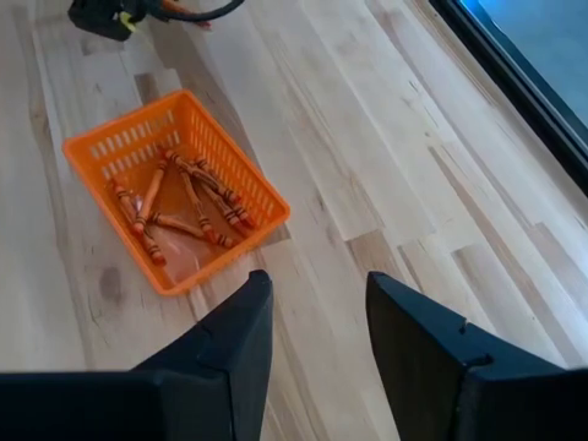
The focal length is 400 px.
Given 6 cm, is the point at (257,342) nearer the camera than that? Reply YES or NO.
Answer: NO
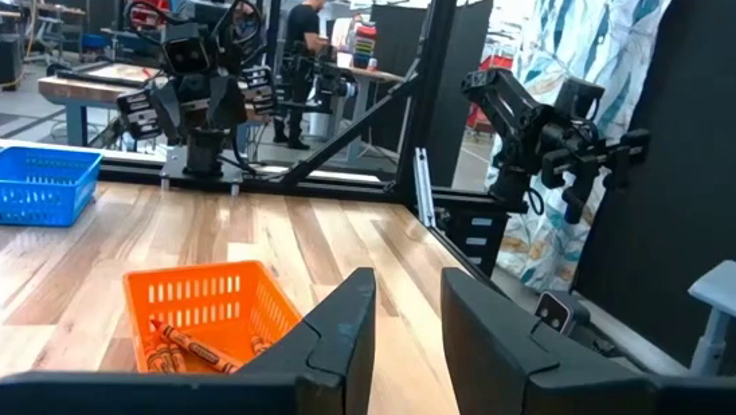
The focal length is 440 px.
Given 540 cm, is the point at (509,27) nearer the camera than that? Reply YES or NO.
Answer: YES
